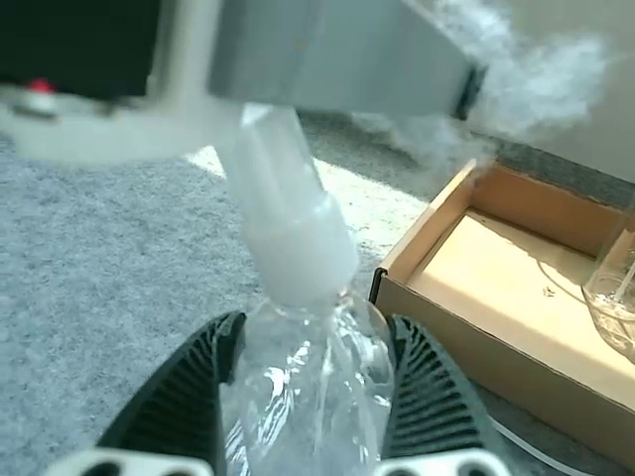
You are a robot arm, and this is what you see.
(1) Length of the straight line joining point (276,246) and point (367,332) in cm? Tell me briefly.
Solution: approx 3.6 cm
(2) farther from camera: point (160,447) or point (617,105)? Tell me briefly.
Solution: It's point (617,105).
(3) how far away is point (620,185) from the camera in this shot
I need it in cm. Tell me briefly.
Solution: The depth is 39.4 cm.
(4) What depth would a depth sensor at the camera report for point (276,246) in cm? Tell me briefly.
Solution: Estimated at 9.4 cm.
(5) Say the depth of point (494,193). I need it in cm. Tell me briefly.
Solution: Close to 33.3 cm.
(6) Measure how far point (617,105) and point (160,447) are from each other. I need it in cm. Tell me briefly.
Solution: 43.0 cm
